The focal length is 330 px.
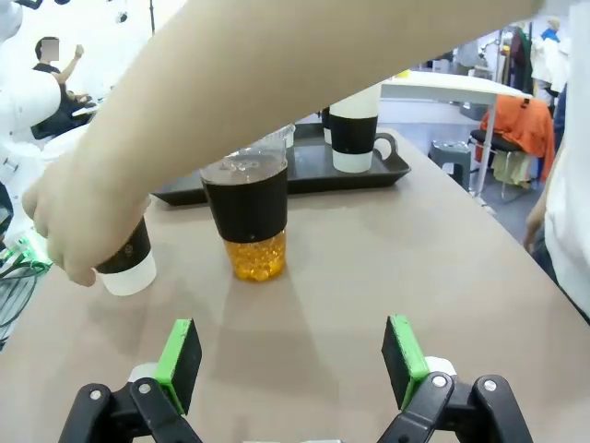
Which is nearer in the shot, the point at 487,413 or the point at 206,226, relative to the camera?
the point at 487,413

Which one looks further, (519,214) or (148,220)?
(519,214)

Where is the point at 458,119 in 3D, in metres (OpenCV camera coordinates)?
(2.350, -1.603, 4.237)

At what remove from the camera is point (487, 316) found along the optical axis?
0.848 feet

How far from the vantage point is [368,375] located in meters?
0.226

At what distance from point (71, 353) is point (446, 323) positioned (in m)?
0.336

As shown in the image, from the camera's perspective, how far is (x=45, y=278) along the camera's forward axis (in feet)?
1.097

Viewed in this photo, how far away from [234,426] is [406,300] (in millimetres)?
182

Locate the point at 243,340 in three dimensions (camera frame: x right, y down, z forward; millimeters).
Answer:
(-42, 89, 261)

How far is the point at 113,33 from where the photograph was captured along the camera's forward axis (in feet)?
6.064

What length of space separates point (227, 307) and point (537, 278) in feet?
1.055

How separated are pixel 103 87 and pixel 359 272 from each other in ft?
7.714

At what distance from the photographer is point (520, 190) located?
2.363m

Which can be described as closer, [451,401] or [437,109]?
[451,401]

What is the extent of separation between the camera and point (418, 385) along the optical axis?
98 millimetres

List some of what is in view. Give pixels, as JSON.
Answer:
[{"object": "clear cup", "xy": [247, 217]}]

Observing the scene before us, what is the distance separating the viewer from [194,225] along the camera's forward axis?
0.418 metres

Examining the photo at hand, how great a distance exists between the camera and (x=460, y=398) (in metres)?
0.087
